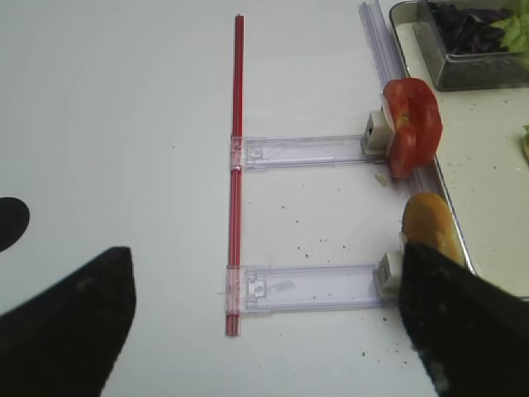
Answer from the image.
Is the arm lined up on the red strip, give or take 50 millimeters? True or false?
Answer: False
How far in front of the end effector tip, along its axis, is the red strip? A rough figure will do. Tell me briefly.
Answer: Around 248 millimeters to go.
